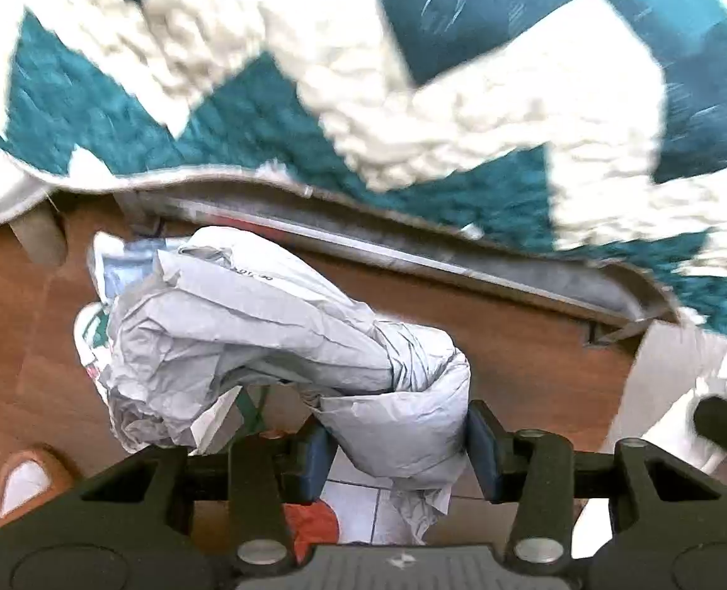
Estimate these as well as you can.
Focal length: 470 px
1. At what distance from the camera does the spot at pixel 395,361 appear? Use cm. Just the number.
12.7
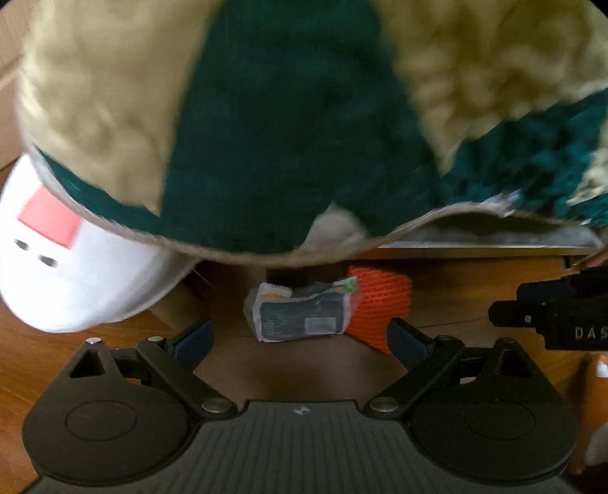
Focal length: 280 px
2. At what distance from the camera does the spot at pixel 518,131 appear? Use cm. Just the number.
9.6
